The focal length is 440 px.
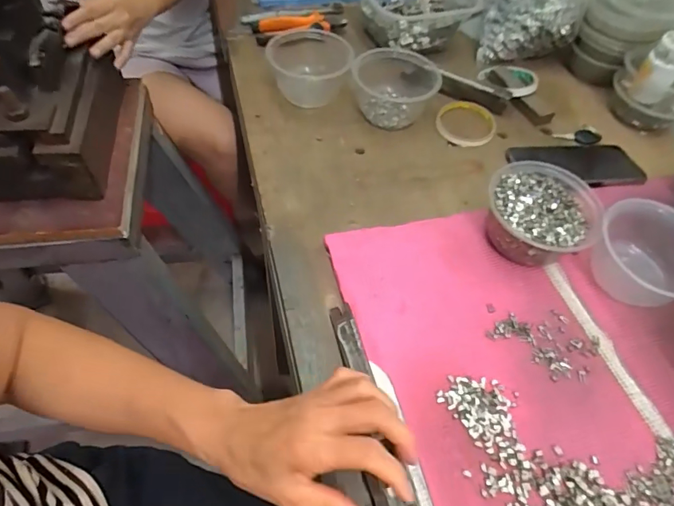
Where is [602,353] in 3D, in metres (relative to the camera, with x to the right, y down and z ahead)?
(0.252, 0.095, 0.417)

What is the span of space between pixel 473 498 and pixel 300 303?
222 millimetres

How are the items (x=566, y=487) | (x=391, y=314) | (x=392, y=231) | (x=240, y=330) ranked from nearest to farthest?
(x=566, y=487), (x=391, y=314), (x=392, y=231), (x=240, y=330)

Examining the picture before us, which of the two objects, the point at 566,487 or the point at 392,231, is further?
the point at 392,231

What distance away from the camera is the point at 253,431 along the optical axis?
0.31 m

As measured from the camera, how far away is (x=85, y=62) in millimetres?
543

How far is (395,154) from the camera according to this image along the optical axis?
57.8cm

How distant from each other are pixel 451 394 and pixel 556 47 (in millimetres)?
600

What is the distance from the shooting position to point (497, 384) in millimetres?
390

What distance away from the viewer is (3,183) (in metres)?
0.49

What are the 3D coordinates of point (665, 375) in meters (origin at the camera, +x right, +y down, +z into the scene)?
(0.306, 0.114, 0.408)

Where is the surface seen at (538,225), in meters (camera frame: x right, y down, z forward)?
(0.202, -0.027, 0.440)

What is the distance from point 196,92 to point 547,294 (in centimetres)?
68.9

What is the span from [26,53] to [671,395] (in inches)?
28.43

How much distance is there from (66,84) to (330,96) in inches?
13.17

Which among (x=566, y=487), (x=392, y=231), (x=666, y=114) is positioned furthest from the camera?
(x=666, y=114)

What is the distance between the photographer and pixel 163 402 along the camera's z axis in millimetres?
332

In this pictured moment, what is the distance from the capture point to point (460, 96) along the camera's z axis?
643mm

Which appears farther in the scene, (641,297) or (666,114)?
(666,114)

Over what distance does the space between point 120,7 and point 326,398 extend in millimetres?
582

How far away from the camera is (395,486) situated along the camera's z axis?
0.28 metres

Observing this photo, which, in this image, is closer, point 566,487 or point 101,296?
point 566,487

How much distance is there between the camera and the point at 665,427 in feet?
1.25
